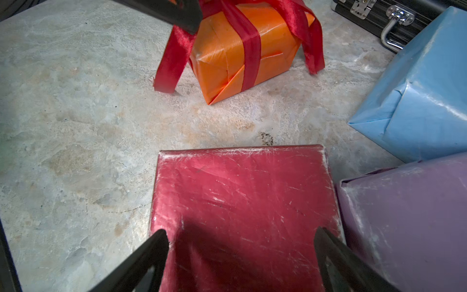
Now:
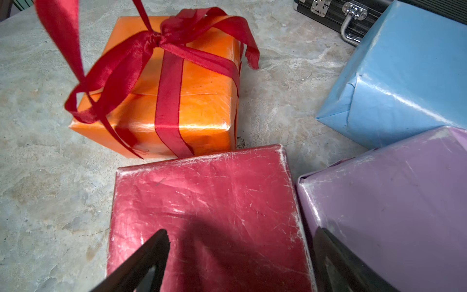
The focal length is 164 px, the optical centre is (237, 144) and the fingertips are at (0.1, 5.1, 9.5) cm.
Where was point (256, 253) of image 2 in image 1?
[295, 252]
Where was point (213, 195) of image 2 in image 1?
[252, 188]
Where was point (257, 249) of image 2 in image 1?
[296, 247]
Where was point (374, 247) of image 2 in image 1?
[421, 263]
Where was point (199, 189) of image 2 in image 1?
[239, 180]
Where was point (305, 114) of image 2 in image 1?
[337, 117]
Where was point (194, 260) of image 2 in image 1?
[232, 250]
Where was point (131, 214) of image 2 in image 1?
[172, 197]
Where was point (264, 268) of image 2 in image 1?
[303, 268]
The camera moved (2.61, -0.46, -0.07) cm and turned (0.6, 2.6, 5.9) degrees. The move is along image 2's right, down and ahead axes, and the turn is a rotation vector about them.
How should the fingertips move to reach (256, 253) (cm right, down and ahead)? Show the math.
Same point in image 1: (295, 252)
Lens distortion: small
Corrected for the turn = (295, 252) rotated by (-0.6, -2.6, -5.9) degrees = (298, 247)
Parallax in x = 298 - 256 = 42 px
Pixels from centre = 298 - 237 = 61 px
Depth = (focal length × move right - pixels from centre × move ahead) / parallax = (164 × 2.61 - 61 × (-0.07)) / 42 = (428.04 - (-4.27)) / 42 = 432.31 / 42 = 10.3 cm
Right of the camera ≈ 1.2 cm
Down from the camera ≈ 6.4 cm
Offset = (right, down, depth) - fingertips = (1.2, 6.4, 10.3) - (0.1, 5.1, 9.5) = (1.1, 1.3, 0.8) cm
Between the fingers? maybe
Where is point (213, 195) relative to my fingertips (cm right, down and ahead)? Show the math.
Same point in image 1: (252, 188)
Lens distortion: small
Corrected for the turn = (252, 188) rotated by (-0.6, -2.6, -5.9) degrees = (249, 188)
Parallax in x = 249 - 213 = 36 px
Pixels from centre = 249 - 237 = 12 px
Depth = (focal length × move right - pixels from centre × move ahead) / parallax = (164 × 2.61 - 12 × (-0.07)) / 36 = (428.04 - (-0.84)) / 36 = 428.88 / 36 = 11.9 cm
Right of the camera ≈ -1.8 cm
Down from the camera ≈ 3.4 cm
Offset = (right, down, depth) - fingertips = (-1.8, 3.4, 11.9) - (0.1, 5.1, 9.5) = (-1.9, -1.7, 2.4) cm
Between the fingers? no
